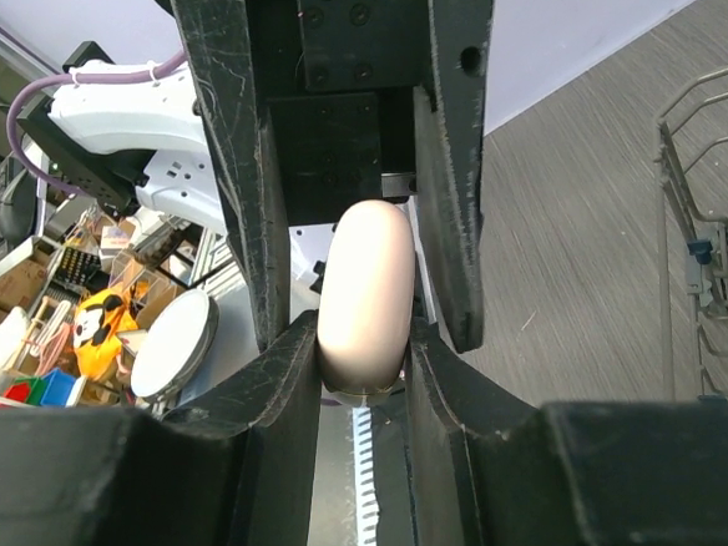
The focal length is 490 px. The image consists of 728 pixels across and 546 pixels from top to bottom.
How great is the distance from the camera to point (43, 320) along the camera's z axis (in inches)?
122.05

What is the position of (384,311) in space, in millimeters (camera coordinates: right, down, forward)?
(5, 9, 113)

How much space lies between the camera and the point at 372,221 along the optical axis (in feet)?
0.40

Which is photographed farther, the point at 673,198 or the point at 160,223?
the point at 160,223

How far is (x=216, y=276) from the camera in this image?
1018 millimetres

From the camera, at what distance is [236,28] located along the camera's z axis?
0.438 ft

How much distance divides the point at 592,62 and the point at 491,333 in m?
0.40

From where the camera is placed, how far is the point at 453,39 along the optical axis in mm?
136

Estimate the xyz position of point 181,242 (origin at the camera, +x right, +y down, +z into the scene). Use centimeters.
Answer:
(-65.7, -11.0, 176.1)

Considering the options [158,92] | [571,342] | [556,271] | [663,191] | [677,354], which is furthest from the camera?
[556,271]

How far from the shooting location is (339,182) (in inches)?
7.19

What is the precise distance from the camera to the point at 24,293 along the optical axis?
3443 millimetres

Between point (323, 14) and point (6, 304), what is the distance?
3989 millimetres

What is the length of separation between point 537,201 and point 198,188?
1.222ft

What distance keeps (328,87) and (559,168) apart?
1.560ft

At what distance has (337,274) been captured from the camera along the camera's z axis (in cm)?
11.8

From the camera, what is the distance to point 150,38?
64.1 cm

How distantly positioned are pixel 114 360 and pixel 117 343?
9.1cm

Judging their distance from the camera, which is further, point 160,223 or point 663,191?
point 160,223

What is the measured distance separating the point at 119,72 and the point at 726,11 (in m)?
0.62

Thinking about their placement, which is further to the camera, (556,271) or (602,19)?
(602,19)

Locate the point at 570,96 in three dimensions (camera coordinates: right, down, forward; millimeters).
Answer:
(266, -227, 617)

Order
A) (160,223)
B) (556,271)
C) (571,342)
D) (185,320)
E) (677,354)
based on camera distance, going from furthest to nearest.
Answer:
(160,223) > (185,320) > (556,271) > (571,342) > (677,354)
